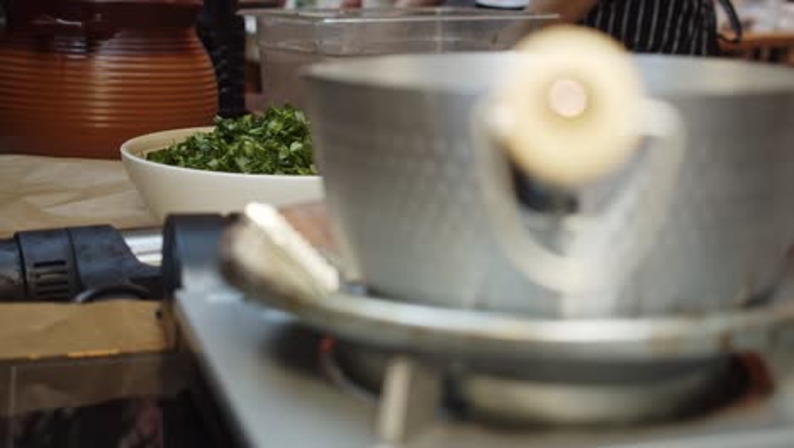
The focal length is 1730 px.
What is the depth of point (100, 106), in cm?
206.8
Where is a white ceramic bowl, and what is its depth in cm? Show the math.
Location: (206, 184)
Edge pixels: (124, 167), (319, 199)
Apparent size = √((319 − 124)² + (199 − 167)²) = 198 px
Physical size ≈ 18.0 cm
Distance = focal length × physical size / apparent size = 1730 × 18.0 / 198 = 157.3 cm
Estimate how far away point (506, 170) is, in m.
0.942
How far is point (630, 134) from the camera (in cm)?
93.4
